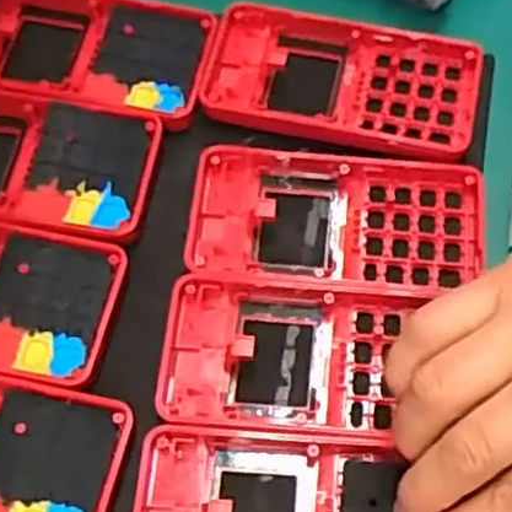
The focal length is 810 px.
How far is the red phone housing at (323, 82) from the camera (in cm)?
36.9
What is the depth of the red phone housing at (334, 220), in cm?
33.9
